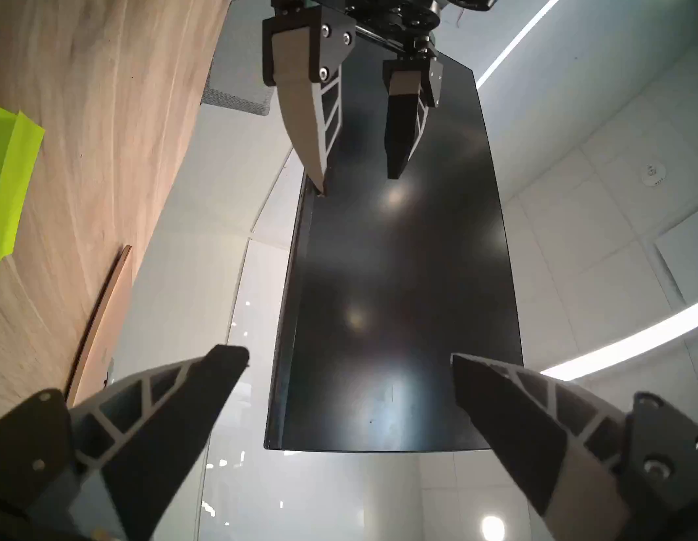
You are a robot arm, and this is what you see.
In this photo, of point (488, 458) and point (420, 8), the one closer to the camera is point (420, 8).
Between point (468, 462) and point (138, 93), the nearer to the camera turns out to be point (138, 93).
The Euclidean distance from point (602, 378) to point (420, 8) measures 2.2 m.
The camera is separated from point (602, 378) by 1.6 m.
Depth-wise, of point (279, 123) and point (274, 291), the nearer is point (279, 123).
